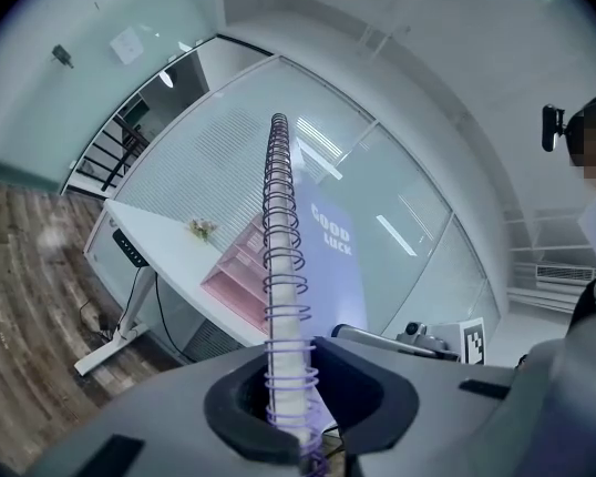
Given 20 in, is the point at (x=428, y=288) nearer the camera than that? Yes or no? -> no
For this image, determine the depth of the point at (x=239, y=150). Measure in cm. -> about 102.5 cm
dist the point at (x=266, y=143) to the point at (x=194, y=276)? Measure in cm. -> about 97.1 cm
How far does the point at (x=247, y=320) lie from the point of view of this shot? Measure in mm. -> about 469 mm
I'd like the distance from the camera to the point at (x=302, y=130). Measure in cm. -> about 110.4 cm
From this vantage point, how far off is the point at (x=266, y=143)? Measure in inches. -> about 41.6 in
